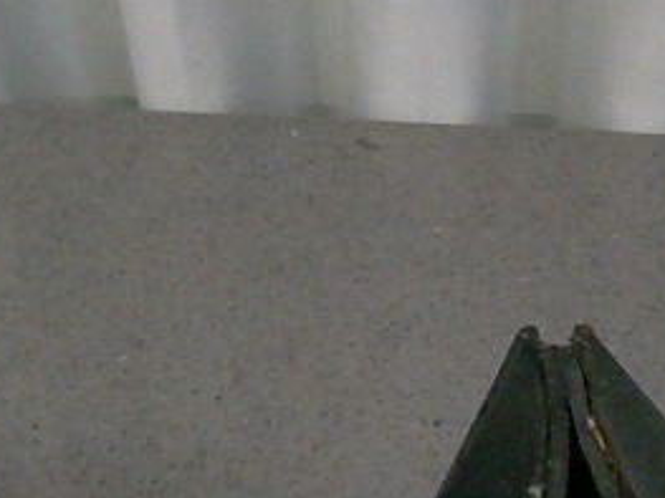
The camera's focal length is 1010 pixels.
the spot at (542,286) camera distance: 49.7 centimeters
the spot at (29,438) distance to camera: 44.0 centimeters
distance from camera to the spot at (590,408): 8.4 centimeters
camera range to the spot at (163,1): 57.7 centimeters
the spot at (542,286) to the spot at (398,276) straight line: 7.2 centimeters
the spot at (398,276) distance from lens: 50.9 centimeters
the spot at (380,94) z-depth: 60.6 centimeters
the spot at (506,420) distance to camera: 8.3 centimeters
